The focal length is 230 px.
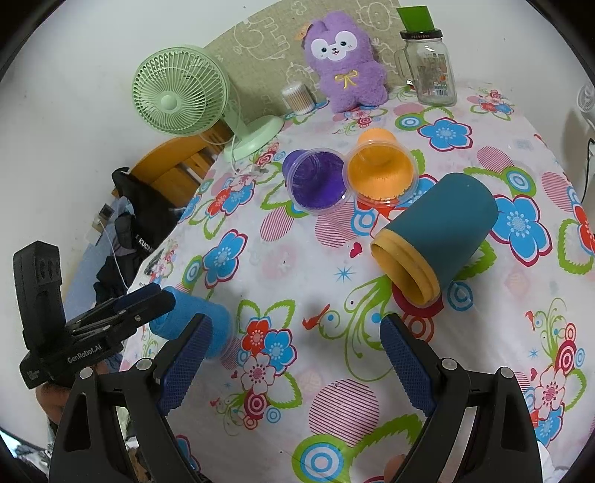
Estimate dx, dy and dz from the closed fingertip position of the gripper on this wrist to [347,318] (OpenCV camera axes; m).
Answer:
(0.044, 0.019, 0.061)

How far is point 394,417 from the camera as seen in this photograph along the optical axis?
0.128 m

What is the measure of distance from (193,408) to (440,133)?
487 millimetres

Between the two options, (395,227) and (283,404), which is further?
(283,404)

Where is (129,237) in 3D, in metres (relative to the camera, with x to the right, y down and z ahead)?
(-0.732, -0.074, 0.816)

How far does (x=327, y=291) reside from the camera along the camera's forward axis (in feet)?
0.701

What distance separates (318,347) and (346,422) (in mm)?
73

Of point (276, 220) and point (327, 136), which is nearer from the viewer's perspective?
point (276, 220)

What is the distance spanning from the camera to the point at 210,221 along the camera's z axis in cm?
39.5

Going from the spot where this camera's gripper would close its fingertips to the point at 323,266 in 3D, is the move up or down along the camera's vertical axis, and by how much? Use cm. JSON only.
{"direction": "up", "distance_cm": 2.5}

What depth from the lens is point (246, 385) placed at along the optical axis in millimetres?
199

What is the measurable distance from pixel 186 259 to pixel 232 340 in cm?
20.1

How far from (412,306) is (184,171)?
2.978 feet

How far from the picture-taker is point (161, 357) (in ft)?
0.238

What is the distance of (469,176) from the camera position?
0.142 metres

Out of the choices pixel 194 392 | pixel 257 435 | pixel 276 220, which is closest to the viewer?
pixel 257 435

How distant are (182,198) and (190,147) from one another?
1.142ft

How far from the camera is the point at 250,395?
19.1cm

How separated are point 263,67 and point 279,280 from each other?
1.668ft

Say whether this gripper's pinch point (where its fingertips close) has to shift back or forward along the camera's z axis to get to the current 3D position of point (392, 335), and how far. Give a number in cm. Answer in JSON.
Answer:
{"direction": "back", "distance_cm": 3.4}

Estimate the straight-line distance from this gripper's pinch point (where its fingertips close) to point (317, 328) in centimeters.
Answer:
7.8

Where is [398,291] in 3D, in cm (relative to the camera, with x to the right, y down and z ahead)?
(8.8, 3.1, 18.0)

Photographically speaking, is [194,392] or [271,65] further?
[271,65]

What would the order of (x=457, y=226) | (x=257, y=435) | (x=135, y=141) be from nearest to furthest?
(x=457, y=226) → (x=257, y=435) → (x=135, y=141)

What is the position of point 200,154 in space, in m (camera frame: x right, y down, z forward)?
(-0.324, -0.340, 0.681)

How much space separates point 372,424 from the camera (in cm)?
13.2

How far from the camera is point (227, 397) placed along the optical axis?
20.0cm
